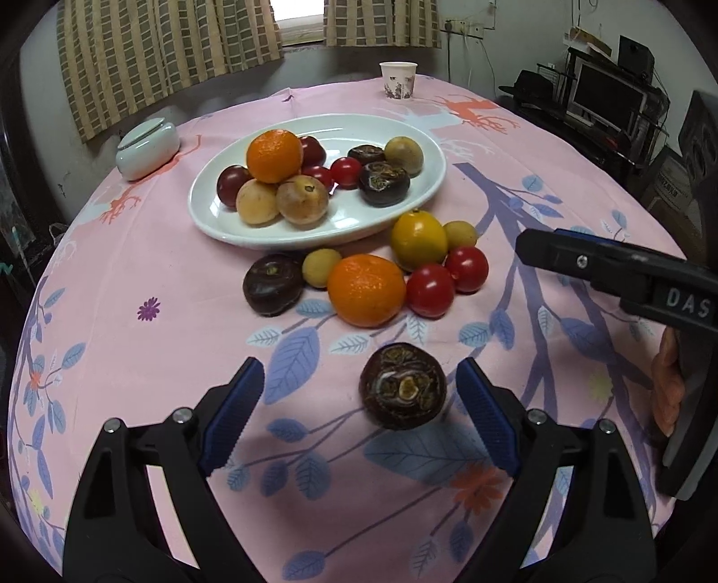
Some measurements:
the orange @ 365,286 how wide
Give it in cm. Don't use digits.

Four centimetres.

Determine the distance from the white plate @ 327,128 to the paper cup @ 400,76. Give it in cm. Don't use digits.

Twenty-three centimetres.

Depth-wise, which is further back, the white plate @ 327,128 or the dark round fruit @ 402,381?

The white plate.

